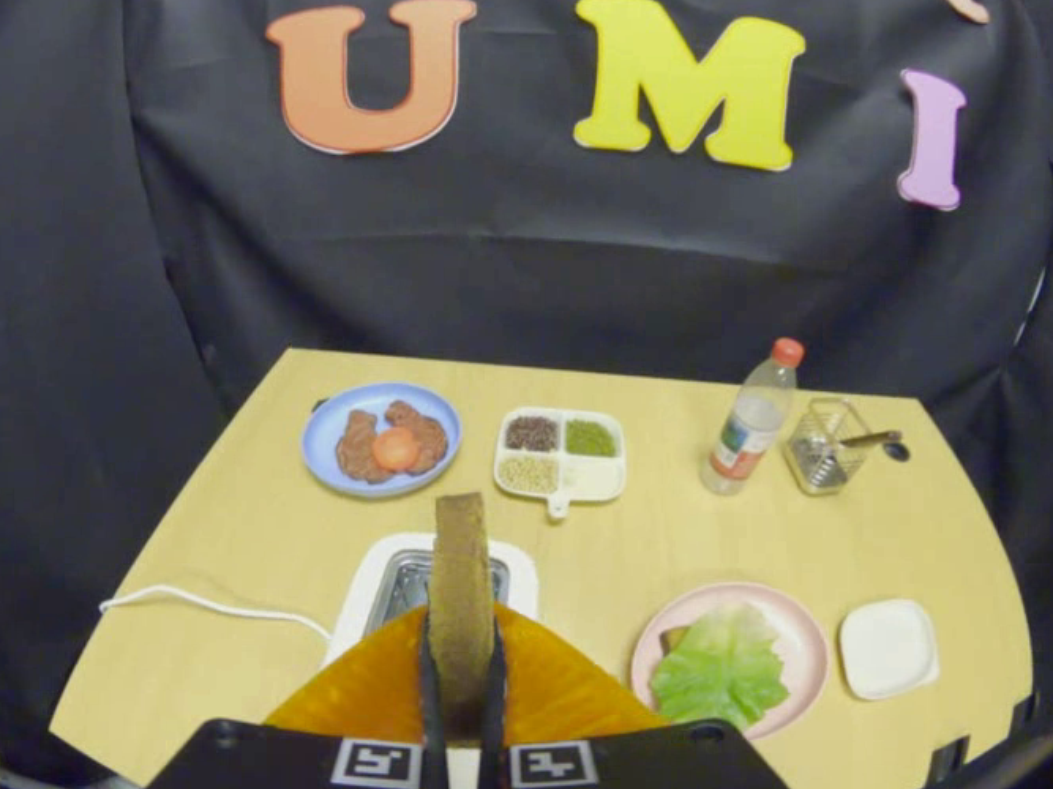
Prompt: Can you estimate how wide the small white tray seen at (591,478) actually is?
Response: I'd put it at 0.164 m.

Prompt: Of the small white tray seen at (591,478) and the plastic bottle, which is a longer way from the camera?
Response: Probably the small white tray.

